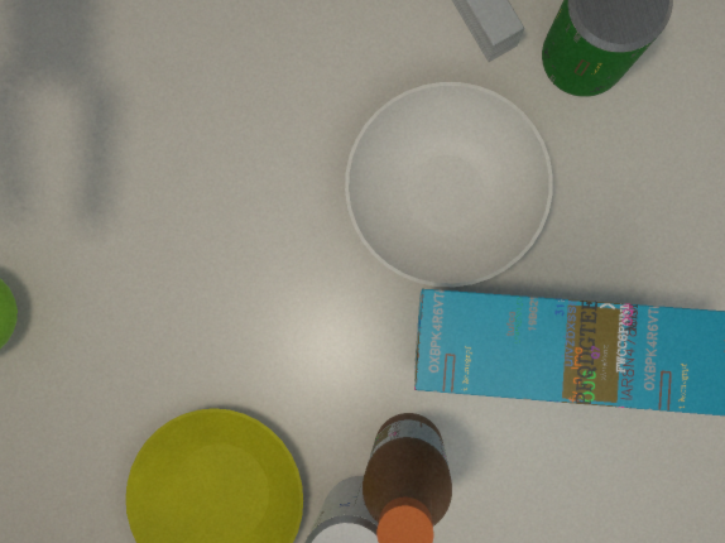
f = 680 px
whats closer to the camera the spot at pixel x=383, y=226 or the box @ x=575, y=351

The box @ x=575, y=351

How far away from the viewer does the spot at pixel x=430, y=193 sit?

592 mm

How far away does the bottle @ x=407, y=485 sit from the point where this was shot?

396 mm

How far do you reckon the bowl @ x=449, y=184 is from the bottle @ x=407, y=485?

285 mm

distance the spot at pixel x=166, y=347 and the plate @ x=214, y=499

140 mm

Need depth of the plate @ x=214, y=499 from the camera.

591 mm

